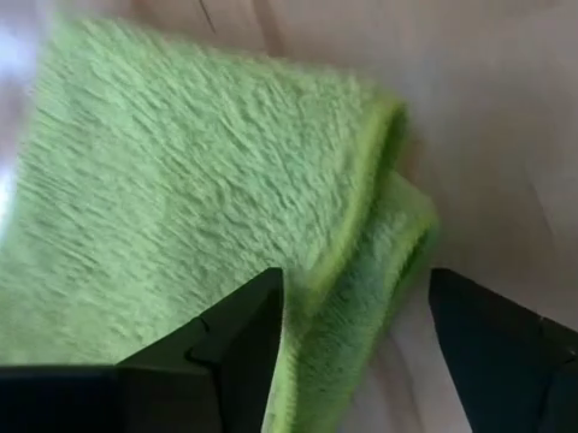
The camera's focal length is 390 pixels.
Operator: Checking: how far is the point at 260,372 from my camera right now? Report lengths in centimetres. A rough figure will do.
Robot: 8
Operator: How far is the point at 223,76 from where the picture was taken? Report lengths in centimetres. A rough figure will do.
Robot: 11
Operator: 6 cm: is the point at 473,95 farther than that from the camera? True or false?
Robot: True.
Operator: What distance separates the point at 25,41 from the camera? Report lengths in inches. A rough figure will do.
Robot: 7
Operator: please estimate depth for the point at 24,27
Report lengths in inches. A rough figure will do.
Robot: 7
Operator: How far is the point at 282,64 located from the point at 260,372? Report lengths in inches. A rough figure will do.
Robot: 3
